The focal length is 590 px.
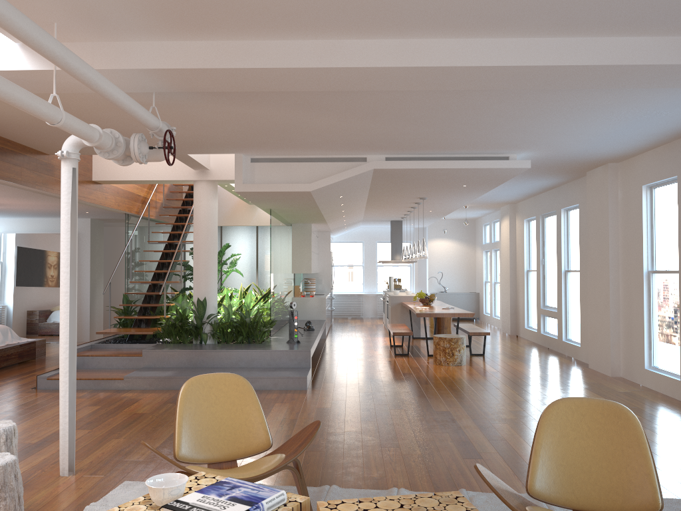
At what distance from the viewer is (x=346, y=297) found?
657 inches

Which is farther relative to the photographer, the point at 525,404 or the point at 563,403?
the point at 525,404

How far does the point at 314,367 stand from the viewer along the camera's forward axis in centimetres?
820

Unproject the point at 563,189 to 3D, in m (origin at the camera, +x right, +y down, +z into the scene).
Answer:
(3.57, -1.06, 9.43)

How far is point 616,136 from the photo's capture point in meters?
5.97

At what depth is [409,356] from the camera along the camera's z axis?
30.1 ft

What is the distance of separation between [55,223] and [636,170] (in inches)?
391

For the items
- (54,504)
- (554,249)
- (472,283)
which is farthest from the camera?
(472,283)

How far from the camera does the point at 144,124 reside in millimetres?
4096

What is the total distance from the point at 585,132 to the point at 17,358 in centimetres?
802

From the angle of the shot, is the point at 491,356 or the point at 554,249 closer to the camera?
the point at 491,356

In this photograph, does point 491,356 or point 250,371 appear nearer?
point 250,371

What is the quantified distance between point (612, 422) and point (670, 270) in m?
4.45

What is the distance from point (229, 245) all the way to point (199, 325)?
12.4ft

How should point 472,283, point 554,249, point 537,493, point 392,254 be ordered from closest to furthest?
point 537,493 < point 554,249 < point 392,254 < point 472,283

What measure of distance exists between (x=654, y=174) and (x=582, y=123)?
1764 millimetres

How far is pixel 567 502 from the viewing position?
8.71 feet

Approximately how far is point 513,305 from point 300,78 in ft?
30.8

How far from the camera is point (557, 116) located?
5.20 metres

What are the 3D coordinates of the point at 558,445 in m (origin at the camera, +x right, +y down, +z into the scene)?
(1.03, 0.90, 2.78)

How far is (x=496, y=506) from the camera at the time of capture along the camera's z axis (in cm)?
335

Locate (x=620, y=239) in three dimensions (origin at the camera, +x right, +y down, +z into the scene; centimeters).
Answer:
(353, -20, 743)

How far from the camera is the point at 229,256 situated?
11280 mm
